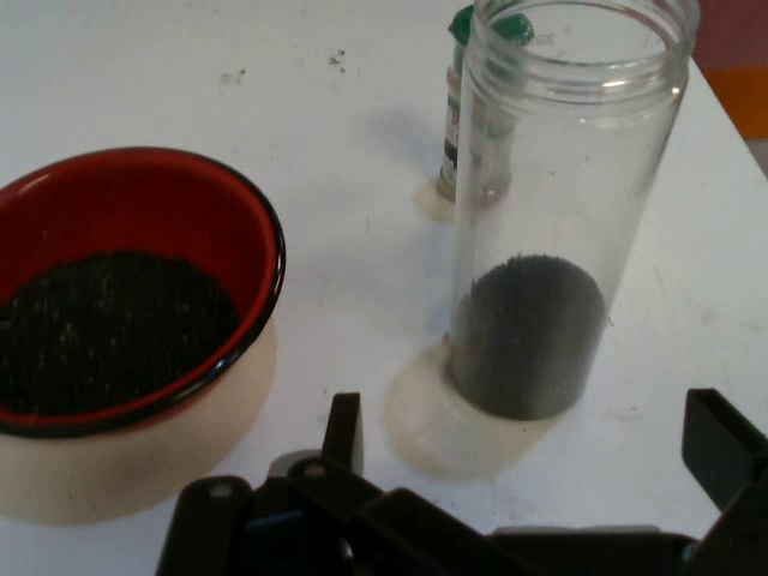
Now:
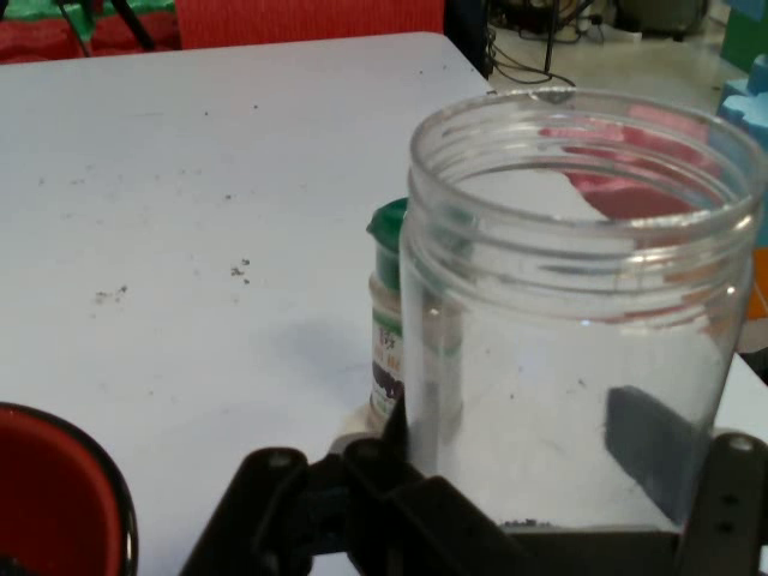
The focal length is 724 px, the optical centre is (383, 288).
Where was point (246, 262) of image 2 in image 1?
[342, 52]
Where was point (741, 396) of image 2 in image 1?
[740, 183]
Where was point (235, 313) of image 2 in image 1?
[333, 98]
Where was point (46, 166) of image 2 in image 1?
out of view
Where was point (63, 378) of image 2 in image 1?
[204, 142]
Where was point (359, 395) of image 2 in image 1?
[432, 167]
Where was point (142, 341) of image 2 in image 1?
[261, 117]
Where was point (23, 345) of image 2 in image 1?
[169, 114]
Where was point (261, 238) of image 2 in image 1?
[353, 31]
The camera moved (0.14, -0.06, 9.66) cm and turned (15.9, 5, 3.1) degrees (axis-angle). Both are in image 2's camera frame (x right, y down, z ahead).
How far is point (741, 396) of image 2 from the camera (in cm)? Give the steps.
In image 1: (740, 183)
Lens distortion: small
Without the rotation = (740, 183) rotated by (-15.9, -5, -3.1) degrees = (662, 369)
Shift in x = 662 - 741 = -79 px
Pixels from centre = 662 - 383 = 279 px
Depth = (focal length * move right - pixels from centre * move ahead) / shift = (724 * 0.14 - 279 * 9.66) / (-79) = (101.36 - 2695.14) / (-79) = -2593.78 / (-79) = 32.8 cm
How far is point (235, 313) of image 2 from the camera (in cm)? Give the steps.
In image 1: (333, 98)
Lens distortion: small
Without the rotation = (333, 98) rotated by (-15.9, -5, -3.1) degrees = (267, 307)
Shift in x = 267 - 235 = 32 px
Pixels from centre = 267 - 383 = -116 px
Depth = (focal length * move right - pixels from centre * move ahead) / shift = (724 * 0.14 - (-116) * 9.66) / 32 = (101.36 - (-1120.56)) / 32 = 1221.92 / 32 = 38.2 cm
